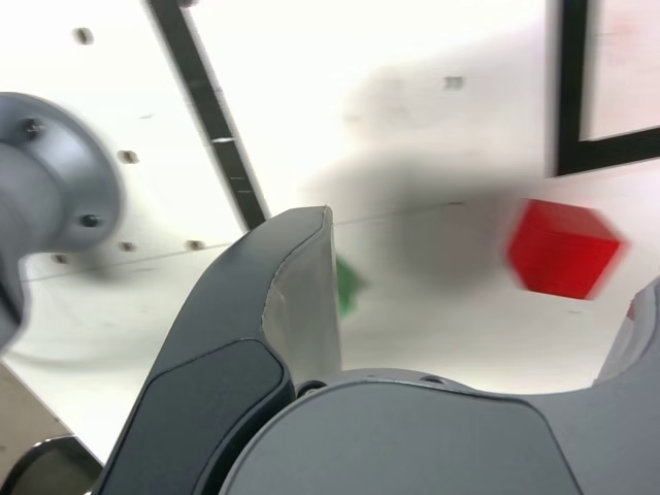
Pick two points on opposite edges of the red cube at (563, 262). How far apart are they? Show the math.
Real size ≈ 5.3 cm
Opposite edges: (557, 295), (575, 206)
Apparent size = √((575 - 557)² + (295 - 206)²) = 91 px
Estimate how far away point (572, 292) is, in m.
0.222
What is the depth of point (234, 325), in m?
0.079
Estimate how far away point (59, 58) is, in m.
0.219
